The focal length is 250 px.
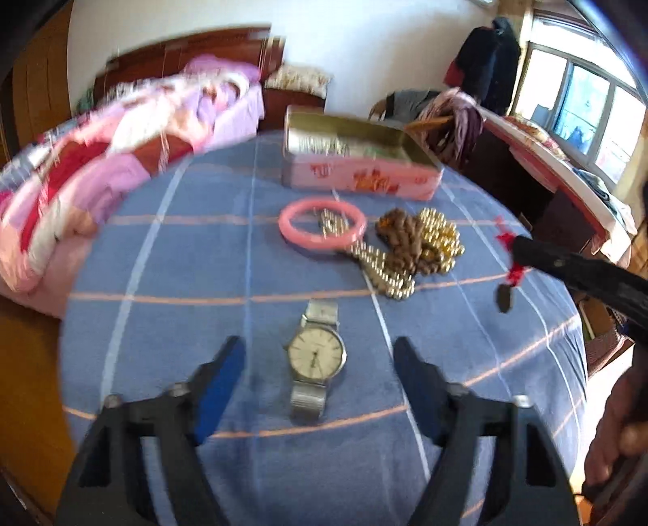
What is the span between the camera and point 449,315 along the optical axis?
0.18 metres

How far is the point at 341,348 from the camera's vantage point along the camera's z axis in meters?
0.12

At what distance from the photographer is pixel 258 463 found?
96mm

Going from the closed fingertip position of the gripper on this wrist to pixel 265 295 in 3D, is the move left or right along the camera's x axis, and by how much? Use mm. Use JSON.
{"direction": "left", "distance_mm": 35}

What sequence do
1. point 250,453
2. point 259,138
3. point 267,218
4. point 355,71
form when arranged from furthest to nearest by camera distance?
point 355,71 → point 259,138 → point 267,218 → point 250,453

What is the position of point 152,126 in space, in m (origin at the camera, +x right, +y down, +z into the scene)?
(-0.509, -0.462, 0.540)

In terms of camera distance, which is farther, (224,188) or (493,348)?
(224,188)

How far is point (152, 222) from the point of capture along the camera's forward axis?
19.2 centimetres

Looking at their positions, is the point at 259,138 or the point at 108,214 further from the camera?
the point at 108,214

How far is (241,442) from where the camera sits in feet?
0.34

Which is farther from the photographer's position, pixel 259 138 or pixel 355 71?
pixel 355 71

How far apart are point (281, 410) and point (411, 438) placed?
0.255 ft

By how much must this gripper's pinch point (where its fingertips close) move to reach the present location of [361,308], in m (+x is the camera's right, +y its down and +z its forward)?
(0.033, -0.011, 0.043)

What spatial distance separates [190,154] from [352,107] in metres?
2.05

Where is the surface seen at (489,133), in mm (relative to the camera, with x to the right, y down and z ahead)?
(1091, -895, 1087)

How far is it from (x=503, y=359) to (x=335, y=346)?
0.497 ft

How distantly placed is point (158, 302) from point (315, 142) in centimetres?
31.4

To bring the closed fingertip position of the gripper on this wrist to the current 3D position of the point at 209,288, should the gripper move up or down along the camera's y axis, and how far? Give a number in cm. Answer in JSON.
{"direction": "up", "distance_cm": 2.6}

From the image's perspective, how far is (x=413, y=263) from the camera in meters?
0.18

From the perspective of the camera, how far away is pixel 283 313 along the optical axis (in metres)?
0.16

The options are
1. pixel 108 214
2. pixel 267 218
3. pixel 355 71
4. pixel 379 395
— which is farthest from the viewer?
pixel 355 71

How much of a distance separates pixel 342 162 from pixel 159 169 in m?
0.46

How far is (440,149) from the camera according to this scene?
41.04 inches

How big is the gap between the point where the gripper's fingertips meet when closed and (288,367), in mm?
26

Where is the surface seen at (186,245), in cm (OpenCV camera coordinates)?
(-10.7, -2.4, 18.5)

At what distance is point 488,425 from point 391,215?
0.643 ft

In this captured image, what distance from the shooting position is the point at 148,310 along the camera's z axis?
0.14 m
